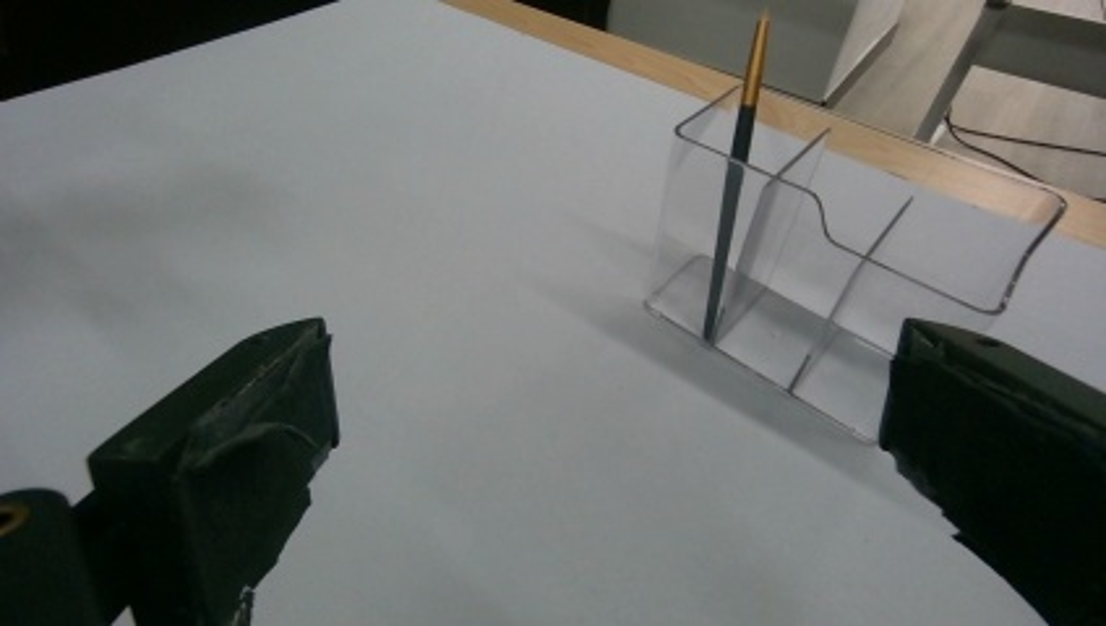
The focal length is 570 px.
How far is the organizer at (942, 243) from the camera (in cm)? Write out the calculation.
True size: about 12.5 cm
Opposite edges: (661, 219), (986, 325)
Size in pixels = sqrt((986 - 661)^2 + (325 - 219)^2) = 342 px
Depth = focal length * true size / size in pixels = 570 * 12.5 / 342 = 20.8 cm
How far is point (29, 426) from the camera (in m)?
0.24
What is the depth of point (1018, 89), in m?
1.83
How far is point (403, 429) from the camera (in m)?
0.25
